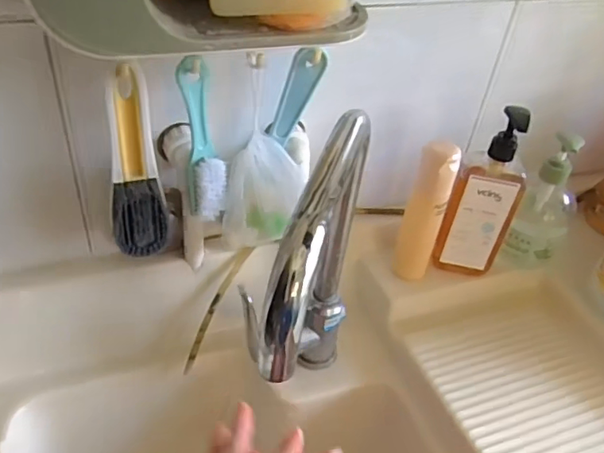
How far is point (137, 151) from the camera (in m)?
0.454
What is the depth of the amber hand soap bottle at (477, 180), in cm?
59.5
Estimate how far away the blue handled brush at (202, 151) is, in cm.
48.2
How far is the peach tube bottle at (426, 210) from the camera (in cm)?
59.7
